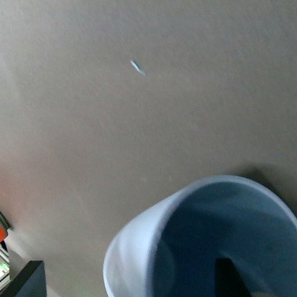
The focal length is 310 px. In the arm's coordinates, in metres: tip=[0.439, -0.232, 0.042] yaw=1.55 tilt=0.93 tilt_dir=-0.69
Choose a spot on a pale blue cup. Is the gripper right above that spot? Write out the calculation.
Pale blue cup: pixel (243, 216)
Spot straight below the gripper: (168, 238)
Offset right in the image: about 0.036 m
Offset up in the image: about 0.042 m
Image right, in the arm's axes = (cos(yaw), sin(yaw)) = (cos(1.55), sin(1.55)) = (0.021, 1.000)
Image up, in the arm's axes = (-sin(yaw), cos(yaw)) = (-1.000, 0.021)
Move = offset right * image right + offset up * image up = 0.036 * (0.021, 1.000) + 0.042 * (-1.000, 0.021) = (-0.041, 0.037) m
New position = tip + move = (0.439, -0.232) + (-0.041, 0.037) = (0.398, -0.195) m
Distance to move = sqrt((-0.041)^2 + 0.037^2) = 0.055 m
Lined up (within 0.02 m)? 0.055 >= 0.02, so no
